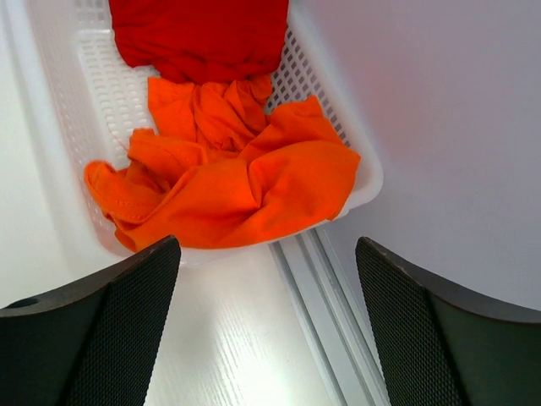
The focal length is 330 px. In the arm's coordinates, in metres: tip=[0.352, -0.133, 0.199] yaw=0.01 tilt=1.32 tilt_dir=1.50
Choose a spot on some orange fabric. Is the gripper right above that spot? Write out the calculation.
Orange fabric: at (232, 175)
Spot straight below the gripper: (210, 301)
Offset right in the image ≈ -0.004 m
Offset up in the image ≈ 0.078 m
Image right, in the arm's axes = (cos(yaw), sin(yaw)) = (cos(0.01), sin(0.01)) = (1.000, 0.010)
Image up, in the arm's axes = (-sin(yaw), cos(yaw)) = (-0.010, 1.000)
Move = offset right · image right + offset up · image up = -0.004 · (1.000, 0.010) + 0.078 · (-0.010, 1.000) = (-0.005, 0.078) m
Target = tip + move = (0.352, -0.133) + (-0.005, 0.078) = (0.347, -0.055) m
Distance to move = √((-0.005)² + 0.078²) = 0.078 m
Lined up (within 0.02 m)? 0.078 ≥ 0.02, so no
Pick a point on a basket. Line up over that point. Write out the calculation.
Basket: at (85, 96)
Spot straight below the gripper: (210, 301)
Offset right in the image ≈ -0.148 m
Offset up in the image ≈ 0.197 m
Image right, in the arm's axes = (cos(yaw), sin(yaw)) = (cos(0.01), sin(0.01)) = (1.000, 0.010)
Image up, in the arm's axes = (-sin(yaw), cos(yaw)) = (-0.010, 1.000)
Move = offset right · image right + offset up · image up = -0.148 · (1.000, 0.010) + 0.197 · (-0.010, 1.000) = (-0.150, 0.196) m
Target = tip + move = (0.352, -0.133) + (-0.150, 0.196) = (0.202, 0.063) m
Distance to move = √((-0.150)² + 0.196²) = 0.247 m
Already lined up (within 0.02 m)? 0.247 ≥ 0.02, so no
